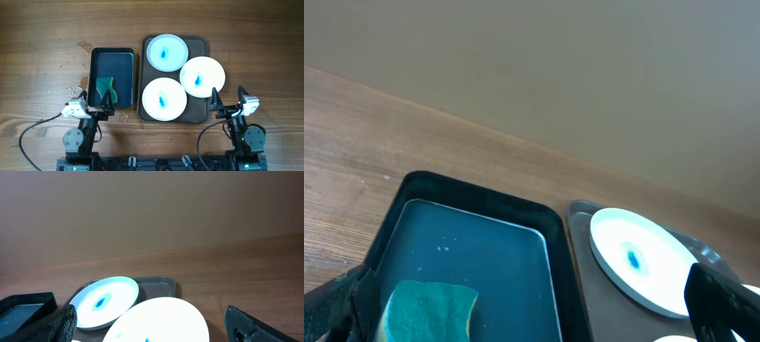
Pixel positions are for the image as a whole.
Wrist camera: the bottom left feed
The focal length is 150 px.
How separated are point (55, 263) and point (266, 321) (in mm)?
811

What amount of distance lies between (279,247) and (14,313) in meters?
0.83

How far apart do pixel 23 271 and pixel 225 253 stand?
0.91m

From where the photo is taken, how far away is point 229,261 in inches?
18.59

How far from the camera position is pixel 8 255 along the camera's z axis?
2.421ft

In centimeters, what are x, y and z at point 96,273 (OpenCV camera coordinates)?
(-20.4, 6.5, 57.6)

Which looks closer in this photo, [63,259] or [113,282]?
[113,282]

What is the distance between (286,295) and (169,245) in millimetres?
394

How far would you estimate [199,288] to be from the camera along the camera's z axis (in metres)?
0.39

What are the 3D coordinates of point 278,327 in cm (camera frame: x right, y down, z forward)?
(21.6, 12.1, 25.8)

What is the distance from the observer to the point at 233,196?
1.718ft

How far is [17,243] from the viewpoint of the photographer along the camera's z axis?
702 mm

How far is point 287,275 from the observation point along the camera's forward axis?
0.37 m

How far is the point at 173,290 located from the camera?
15.44 inches

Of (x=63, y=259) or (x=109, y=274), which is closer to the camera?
(x=109, y=274)

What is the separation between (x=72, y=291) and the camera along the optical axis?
49.7 centimetres

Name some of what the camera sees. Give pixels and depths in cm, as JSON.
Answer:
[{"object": "back plate", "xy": [103, 302], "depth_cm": 41.0}]

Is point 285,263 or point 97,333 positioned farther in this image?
point 285,263
